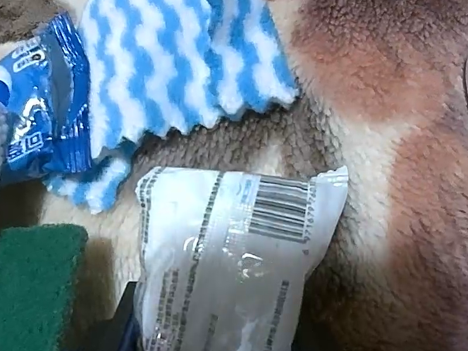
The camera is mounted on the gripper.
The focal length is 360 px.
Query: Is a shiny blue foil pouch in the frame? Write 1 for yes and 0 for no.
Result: 1
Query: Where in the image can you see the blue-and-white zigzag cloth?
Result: (185, 30)
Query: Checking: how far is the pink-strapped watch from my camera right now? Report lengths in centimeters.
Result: I don't see any pink-strapped watch in this image.
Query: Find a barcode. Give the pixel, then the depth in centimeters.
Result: (279, 207), 9.5 cm
